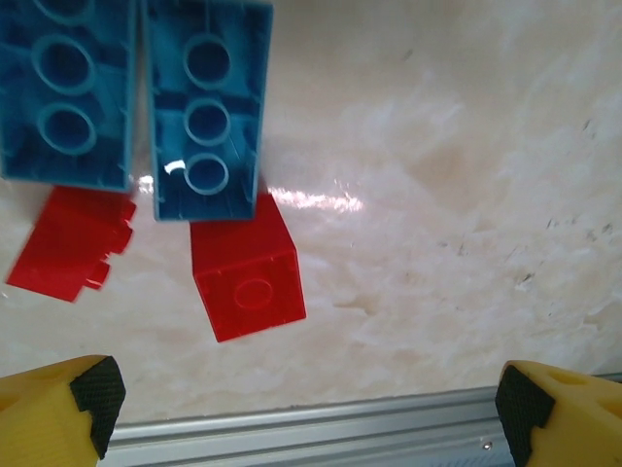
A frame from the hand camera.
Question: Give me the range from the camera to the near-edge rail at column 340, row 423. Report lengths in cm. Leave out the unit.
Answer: 24.7

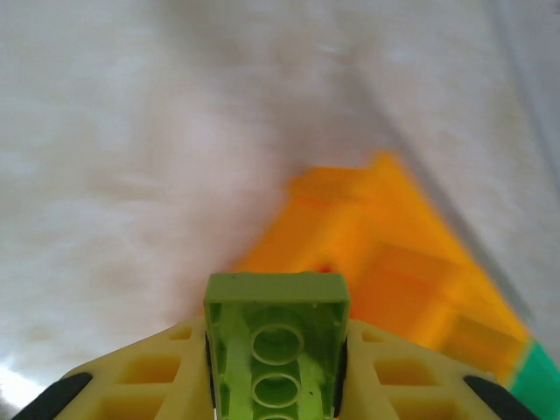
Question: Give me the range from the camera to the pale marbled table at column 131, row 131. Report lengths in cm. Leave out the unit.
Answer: 20.6

